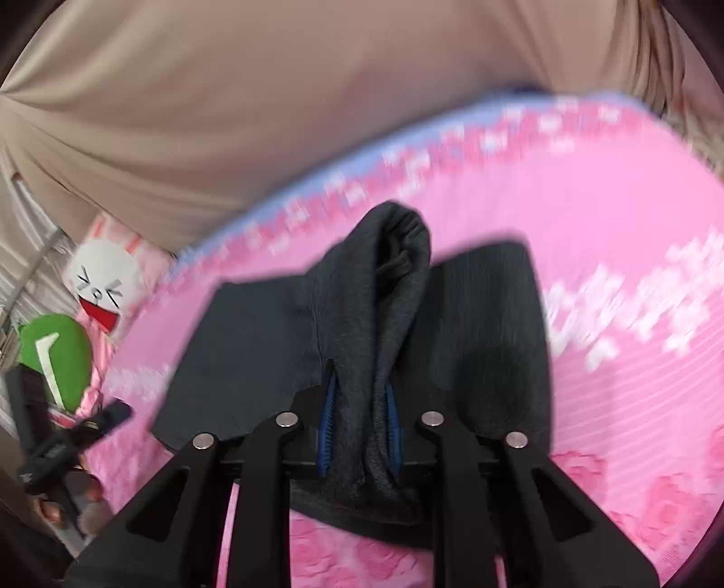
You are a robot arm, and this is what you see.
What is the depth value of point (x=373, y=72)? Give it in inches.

11.5 inches

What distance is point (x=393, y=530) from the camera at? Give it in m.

0.091 meters

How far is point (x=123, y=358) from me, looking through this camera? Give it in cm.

48.3 centimeters

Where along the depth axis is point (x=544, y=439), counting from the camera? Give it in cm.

8.8 centimeters

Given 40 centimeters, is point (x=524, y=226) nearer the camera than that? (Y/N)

Y

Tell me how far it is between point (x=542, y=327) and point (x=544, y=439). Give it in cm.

5.5 centimeters

